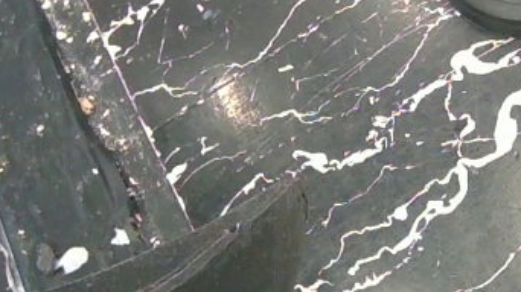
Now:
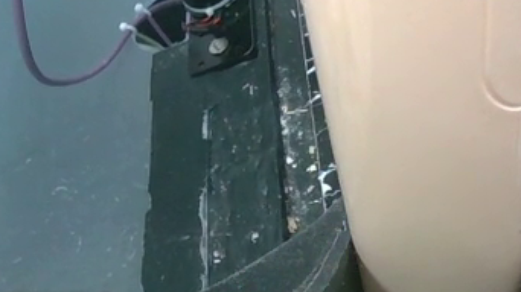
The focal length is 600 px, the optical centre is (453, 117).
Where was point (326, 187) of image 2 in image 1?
[115, 49]
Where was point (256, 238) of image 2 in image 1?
[43, 130]
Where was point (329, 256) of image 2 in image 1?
on the gripper
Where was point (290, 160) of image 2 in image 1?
[63, 35]
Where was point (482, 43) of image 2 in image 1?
out of view
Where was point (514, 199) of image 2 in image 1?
moved
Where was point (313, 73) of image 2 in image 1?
out of view
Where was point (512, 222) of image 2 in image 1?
moved
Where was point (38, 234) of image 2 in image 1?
out of view
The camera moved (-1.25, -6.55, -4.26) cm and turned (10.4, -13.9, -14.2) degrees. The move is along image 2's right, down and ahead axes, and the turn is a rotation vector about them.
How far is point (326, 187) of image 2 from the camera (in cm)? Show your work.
In image 1: (115, 49)
Lens distortion: small
Without the rotation = (115, 49) rotated by (-10.4, 13.9, 14.2) degrees = (299, 103)
Shift in y = 103 - 187 = -84 px
Pixels from centre = 103 - 117 = -14 px
Depth = (focal length * move down - pixels from centre * move ahead) / shift = (600 * (-6.55) - (-14) * (-4.26)) / (-84) = (-3930 - 59.64) / (-84) = -3989.64 / (-84) = 47.5 cm
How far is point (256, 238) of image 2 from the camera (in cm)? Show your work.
In image 1: (43, 130)
Lens distortion: too large to triangulate
Estimated depth ≈ 45.9 cm
